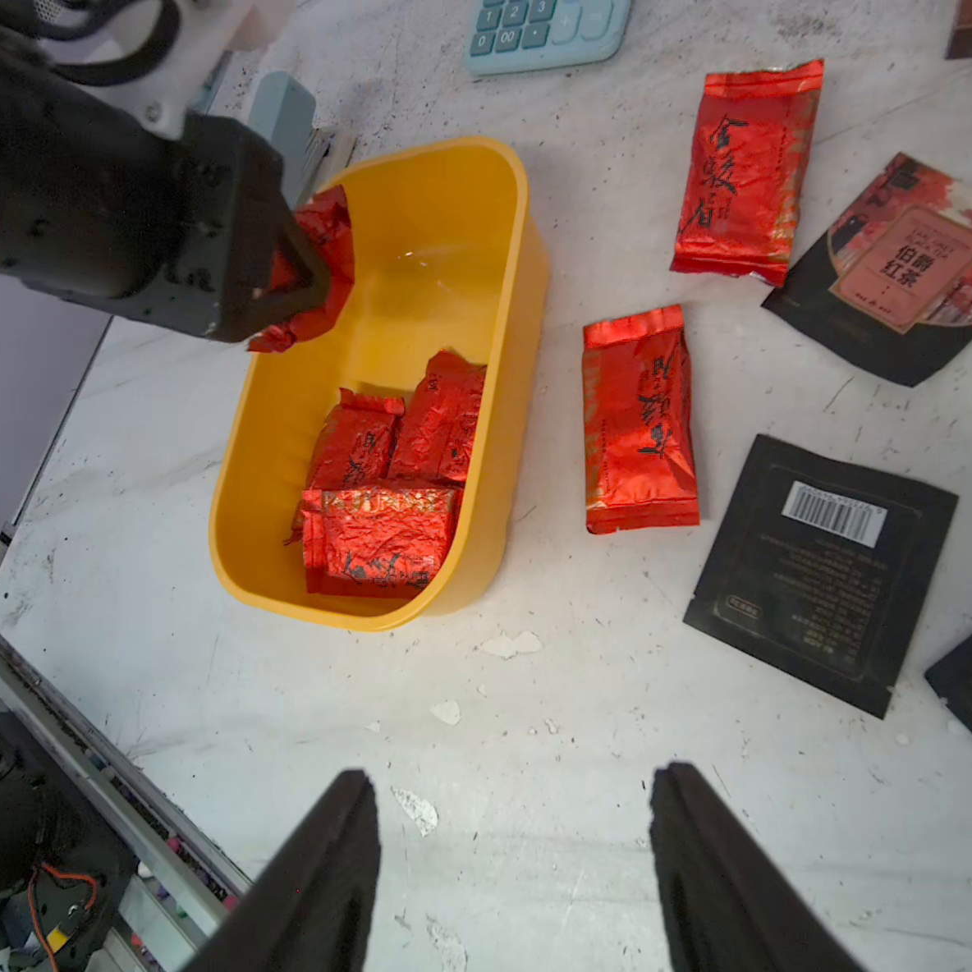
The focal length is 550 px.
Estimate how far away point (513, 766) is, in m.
0.265
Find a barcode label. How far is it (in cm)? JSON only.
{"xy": [818, 507], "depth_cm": 23.6}
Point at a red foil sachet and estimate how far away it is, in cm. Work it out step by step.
Position in the image: (643, 490)
Edges: (631, 316), (643, 527)
Apparent size = √((643 − 631)² + (527 − 316)²) = 211 px
True size ≈ 10.5 cm
Depth = focal length × true size ÷ apparent size = 550 × 10.5 ÷ 211 = 27.4 cm
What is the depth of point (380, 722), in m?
0.301
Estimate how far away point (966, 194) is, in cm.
24.5
